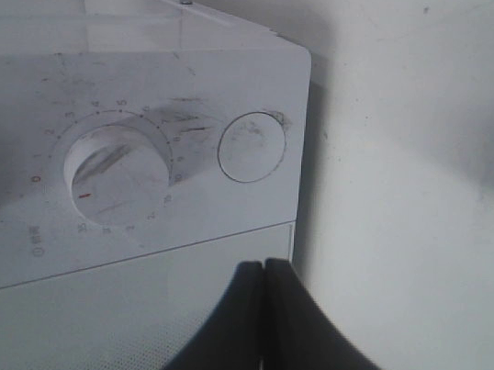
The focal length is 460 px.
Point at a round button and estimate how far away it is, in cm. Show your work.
Position in the image: (252, 144)
Endpoints: (251, 113), (251, 181)
Apparent size = 181 - 113 = 68 px
Physical size ≈ 3.4 cm
Depth = focal length * physical size / apparent size = 460 * 3.4 / 68 = 23.0 cm
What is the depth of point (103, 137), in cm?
17.2
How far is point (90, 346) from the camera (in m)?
0.22
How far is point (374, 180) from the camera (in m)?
0.21
